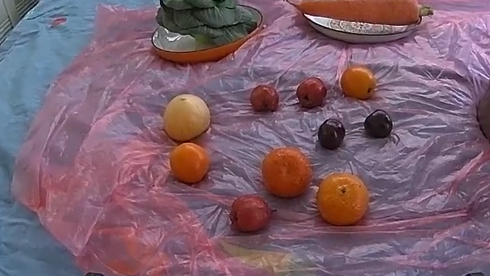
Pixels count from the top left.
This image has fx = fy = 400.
**Question:** To separate the pale yellow fruit at (188, 118) from the carrot by inserting the gripper between them, on which side of the carrot does it enter in the image, left or right?
**Answer:** Left

**Question:** If the pale yellow fruit at (188, 118) tows the carrot behind it, which way is the pair heading in the image, left or right?
**Answer:** Left

**Question:** In pixel coordinates with the origin at the top-left and y increasing downward, which has the smaller y value: the pale yellow fruit at (188, 118) or the carrot?
**Answer:** The carrot

